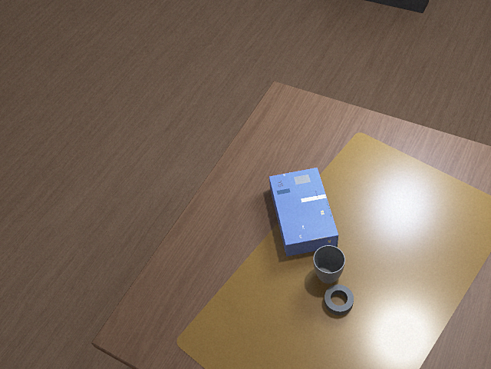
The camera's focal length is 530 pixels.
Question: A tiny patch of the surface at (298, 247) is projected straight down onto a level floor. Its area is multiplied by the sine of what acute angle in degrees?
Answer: 0

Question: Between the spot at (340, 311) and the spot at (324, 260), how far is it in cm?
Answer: 11.2

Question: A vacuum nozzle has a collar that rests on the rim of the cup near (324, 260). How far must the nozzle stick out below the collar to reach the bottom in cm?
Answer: 5.9

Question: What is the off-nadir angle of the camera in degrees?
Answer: 37

